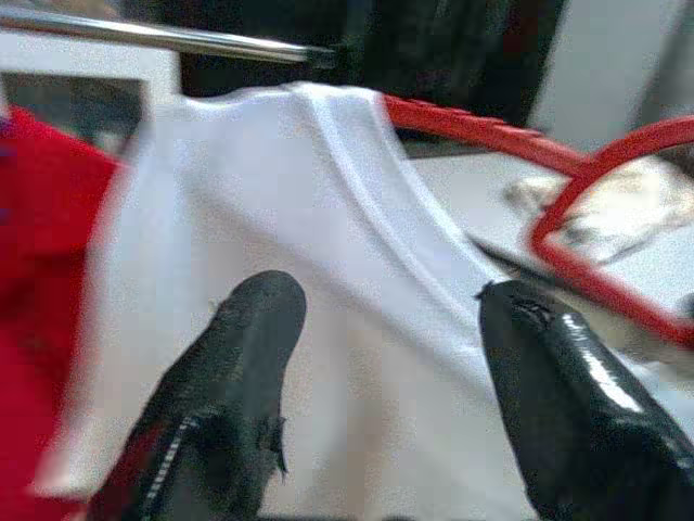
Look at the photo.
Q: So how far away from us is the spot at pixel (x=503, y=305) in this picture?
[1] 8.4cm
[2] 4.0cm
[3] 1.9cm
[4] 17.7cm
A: 1
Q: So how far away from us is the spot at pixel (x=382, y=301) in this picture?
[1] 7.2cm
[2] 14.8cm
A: 2
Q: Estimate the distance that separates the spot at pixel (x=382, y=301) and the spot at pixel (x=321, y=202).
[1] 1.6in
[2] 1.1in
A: 1
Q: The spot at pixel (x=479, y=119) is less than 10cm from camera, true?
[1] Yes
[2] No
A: 2
